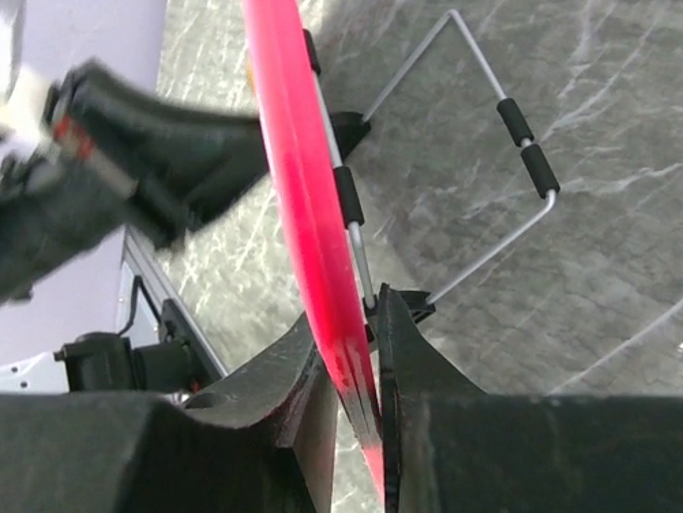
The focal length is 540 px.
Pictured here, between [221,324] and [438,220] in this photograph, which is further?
[221,324]

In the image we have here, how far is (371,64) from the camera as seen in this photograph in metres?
0.383

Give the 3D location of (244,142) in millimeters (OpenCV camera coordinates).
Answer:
(-57, -67, 319)

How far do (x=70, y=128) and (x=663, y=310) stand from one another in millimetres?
291

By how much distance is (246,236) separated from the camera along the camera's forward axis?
556 mm

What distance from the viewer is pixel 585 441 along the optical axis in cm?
3.2

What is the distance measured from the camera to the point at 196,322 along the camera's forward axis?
0.672m

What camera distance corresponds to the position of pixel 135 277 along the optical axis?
844 mm

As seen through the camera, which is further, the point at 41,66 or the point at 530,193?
the point at 41,66

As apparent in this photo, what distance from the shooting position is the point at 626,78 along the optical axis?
0.239 meters

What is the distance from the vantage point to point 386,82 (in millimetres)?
372

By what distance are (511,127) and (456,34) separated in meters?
0.074

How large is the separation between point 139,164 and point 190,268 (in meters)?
0.401

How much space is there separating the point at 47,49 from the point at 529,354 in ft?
2.248

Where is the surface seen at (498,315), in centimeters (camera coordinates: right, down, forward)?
(9.2, 3.5, 30.9)

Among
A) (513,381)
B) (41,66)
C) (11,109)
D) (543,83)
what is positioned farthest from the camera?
(41,66)

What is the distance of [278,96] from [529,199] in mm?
243

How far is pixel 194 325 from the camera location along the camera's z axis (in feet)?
2.218

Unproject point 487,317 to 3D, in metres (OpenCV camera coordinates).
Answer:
(0.087, 0.036, 0.316)

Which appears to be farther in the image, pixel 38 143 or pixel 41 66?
pixel 41 66

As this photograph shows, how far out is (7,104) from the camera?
0.817 ft

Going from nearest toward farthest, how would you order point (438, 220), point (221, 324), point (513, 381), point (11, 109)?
1. point (11, 109)
2. point (513, 381)
3. point (438, 220)
4. point (221, 324)

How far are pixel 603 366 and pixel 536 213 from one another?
86 millimetres
